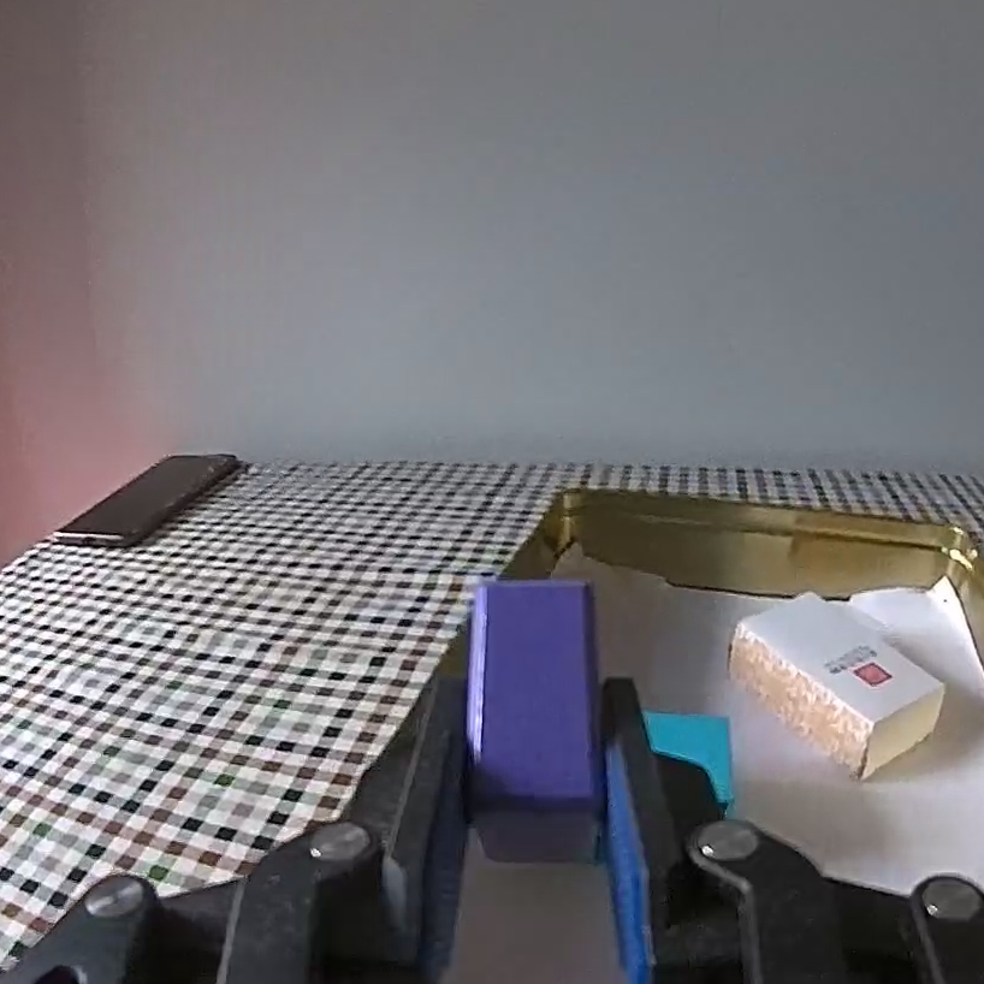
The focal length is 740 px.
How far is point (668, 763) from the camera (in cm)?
9.5
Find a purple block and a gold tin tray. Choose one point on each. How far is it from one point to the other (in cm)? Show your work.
Purple block: at (529, 679), depth ≈ 10.6 cm
Gold tin tray: at (704, 543), depth ≈ 33.7 cm
Difference across the image ≈ 8.1 cm
Depth difference = 33.7 - 10.6 = 23.1 cm
Total distance = √(difference across the image² + depth difference²) = √(8.1² + 23.1²) = 24.5 cm
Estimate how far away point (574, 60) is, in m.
0.452
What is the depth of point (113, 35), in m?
0.467
